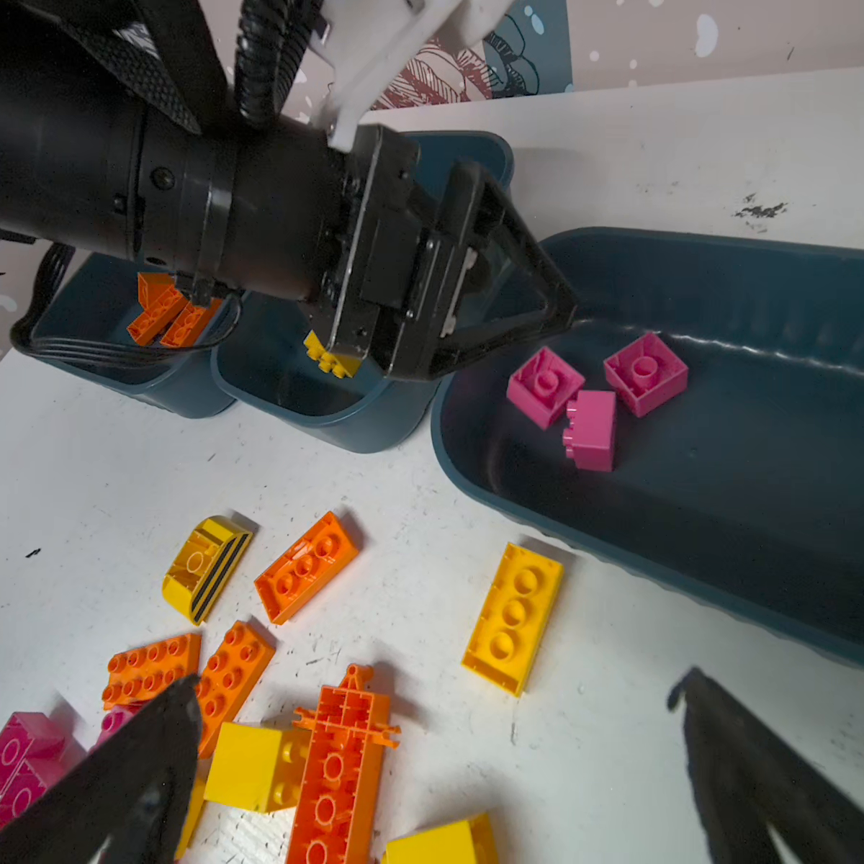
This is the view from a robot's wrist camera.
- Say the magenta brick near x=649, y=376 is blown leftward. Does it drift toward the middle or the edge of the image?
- The middle
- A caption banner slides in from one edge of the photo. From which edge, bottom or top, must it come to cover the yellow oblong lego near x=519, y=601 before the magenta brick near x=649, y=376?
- Bottom
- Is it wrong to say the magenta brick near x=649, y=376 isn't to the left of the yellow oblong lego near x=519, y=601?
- No
